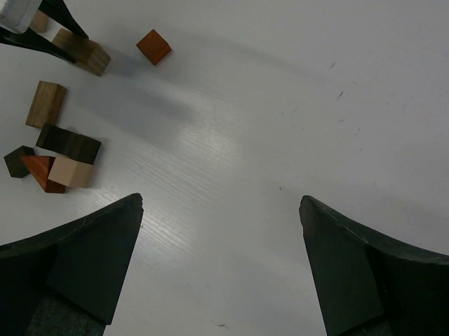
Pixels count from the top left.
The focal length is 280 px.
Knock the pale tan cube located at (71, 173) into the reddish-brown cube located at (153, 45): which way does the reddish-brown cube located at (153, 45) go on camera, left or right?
Right.

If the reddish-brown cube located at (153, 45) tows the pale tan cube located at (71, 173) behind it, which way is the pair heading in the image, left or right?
Right.

